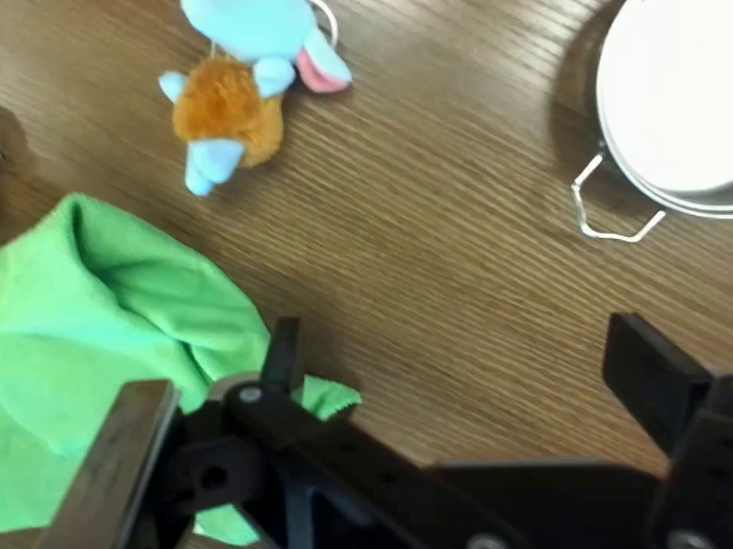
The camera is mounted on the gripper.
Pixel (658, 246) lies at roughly 24.6 cm from the camera.
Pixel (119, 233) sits 23.6 cm from the camera.
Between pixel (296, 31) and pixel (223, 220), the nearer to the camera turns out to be pixel (296, 31).
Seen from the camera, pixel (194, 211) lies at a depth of 25.9 cm.
